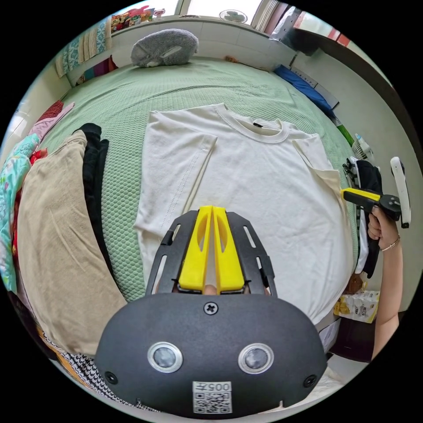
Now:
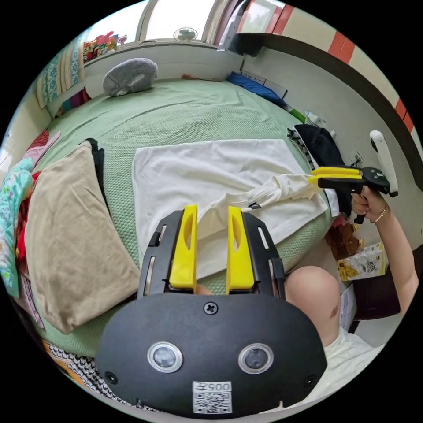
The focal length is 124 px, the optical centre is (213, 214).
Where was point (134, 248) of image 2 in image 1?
hidden
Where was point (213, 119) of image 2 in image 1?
[268, 120]
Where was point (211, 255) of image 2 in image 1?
hidden
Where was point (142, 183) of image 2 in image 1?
[158, 217]
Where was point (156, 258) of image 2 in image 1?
moved
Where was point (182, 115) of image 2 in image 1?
[227, 103]
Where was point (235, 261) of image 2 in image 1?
moved
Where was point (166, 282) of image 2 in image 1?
on the gripper
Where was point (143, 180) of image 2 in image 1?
[160, 212]
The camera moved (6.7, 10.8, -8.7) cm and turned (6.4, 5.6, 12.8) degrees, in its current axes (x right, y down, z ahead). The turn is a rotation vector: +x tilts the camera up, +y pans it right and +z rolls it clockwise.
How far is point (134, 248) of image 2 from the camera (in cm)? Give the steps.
Same point in image 1: hidden, so can't triangulate
Depth ≈ 20.1 cm
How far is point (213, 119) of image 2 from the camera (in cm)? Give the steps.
Same point in image 1: (268, 120)
Lens distortion: too large to triangulate
Depth ≈ 38.9 cm
